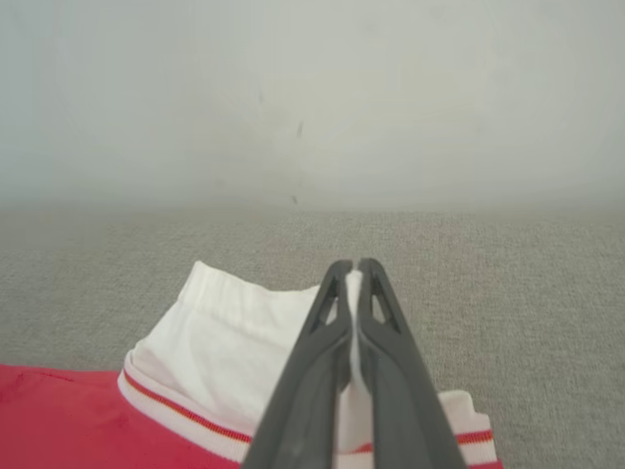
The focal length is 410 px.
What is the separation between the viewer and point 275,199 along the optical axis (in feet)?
1.58

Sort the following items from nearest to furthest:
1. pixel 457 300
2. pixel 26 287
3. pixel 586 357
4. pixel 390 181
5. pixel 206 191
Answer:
pixel 586 357 < pixel 457 300 < pixel 26 287 < pixel 390 181 < pixel 206 191

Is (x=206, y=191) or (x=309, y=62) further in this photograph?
(x=206, y=191)

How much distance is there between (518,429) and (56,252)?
1.190 feet

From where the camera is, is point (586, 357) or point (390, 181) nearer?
point (586, 357)

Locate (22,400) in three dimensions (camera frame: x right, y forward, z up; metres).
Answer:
(-0.152, 0.226, -0.088)

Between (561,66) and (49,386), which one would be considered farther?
(561,66)

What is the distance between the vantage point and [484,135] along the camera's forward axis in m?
0.36

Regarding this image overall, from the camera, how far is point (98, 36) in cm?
42.0

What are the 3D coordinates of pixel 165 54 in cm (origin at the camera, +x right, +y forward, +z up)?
(-13.6, 41.1, 16.9)

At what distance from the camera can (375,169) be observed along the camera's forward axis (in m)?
0.42

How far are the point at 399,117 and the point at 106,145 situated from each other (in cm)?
33.9

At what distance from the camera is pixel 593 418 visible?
15.1 centimetres

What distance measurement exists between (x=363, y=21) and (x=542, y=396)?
12.14 inches

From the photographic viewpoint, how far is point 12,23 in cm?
43.8

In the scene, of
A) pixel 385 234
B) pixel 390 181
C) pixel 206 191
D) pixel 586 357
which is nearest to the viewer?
pixel 586 357

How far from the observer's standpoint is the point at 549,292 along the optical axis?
21.0cm

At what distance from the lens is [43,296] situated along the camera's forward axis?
306 millimetres

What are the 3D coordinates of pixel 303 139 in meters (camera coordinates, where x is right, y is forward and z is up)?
(-0.008, 0.424, 0.096)

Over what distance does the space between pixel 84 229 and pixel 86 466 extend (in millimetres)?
246

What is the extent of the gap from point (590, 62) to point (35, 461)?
440 mm

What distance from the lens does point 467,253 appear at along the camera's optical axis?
25.2 centimetres

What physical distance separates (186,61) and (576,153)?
374mm
